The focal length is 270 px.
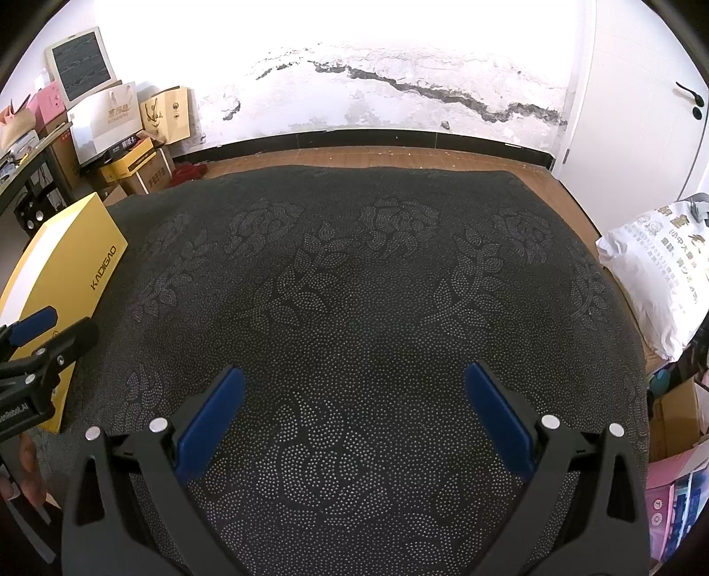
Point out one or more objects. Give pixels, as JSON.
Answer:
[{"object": "white printed sack", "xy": [656, 275]}]

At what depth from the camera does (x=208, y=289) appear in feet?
0.822

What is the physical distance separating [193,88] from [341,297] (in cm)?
169.2

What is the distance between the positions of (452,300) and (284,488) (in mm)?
205

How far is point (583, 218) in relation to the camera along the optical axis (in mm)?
1032

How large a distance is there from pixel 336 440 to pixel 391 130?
1528 mm

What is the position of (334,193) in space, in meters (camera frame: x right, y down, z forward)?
(-0.028, -0.125, 0.336)

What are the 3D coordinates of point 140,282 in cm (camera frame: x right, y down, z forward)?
(-27.1, -1.0, 26.1)

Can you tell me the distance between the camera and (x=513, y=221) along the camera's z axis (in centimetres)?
30.0

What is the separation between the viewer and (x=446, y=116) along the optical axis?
3.990 feet

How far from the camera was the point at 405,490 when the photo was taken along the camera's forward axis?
143 mm

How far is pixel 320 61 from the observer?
3.290 feet

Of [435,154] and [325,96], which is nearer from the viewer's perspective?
[325,96]

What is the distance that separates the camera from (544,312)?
0.717ft

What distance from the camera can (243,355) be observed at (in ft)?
0.680

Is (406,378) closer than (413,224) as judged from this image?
Yes

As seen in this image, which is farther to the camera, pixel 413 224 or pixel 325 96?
pixel 325 96

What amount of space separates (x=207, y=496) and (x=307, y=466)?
8.6cm
